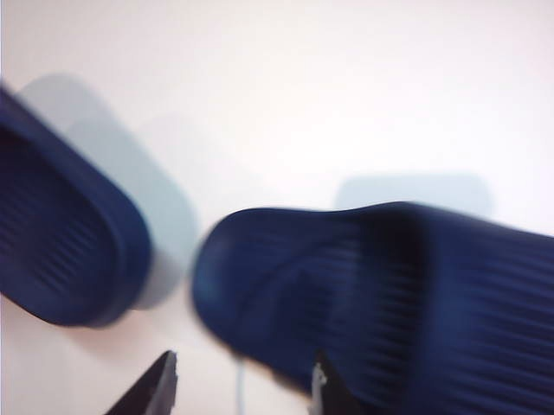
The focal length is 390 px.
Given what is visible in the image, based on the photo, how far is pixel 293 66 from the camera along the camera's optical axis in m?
0.290

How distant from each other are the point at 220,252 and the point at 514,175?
0.171m

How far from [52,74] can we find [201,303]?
12.91 inches

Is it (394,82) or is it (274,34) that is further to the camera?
(274,34)

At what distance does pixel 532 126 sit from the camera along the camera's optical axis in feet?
0.700

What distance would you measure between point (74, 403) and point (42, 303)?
0.077 metres

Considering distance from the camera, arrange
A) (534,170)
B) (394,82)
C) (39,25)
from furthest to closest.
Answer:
1. (39,25)
2. (394,82)
3. (534,170)

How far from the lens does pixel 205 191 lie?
0.291 m

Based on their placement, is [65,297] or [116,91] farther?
[116,91]

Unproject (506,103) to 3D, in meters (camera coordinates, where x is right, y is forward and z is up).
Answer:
(0.126, 0.221, 0.058)

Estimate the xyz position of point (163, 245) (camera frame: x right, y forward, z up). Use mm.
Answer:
(-88, 293, -30)

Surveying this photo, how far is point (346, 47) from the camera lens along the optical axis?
0.275 metres

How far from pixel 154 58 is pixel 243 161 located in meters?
0.151

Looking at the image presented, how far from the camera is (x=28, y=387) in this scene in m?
0.305

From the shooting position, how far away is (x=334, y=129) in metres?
0.261

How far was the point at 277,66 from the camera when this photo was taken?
29.6cm

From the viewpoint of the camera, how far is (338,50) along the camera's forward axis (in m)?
0.277
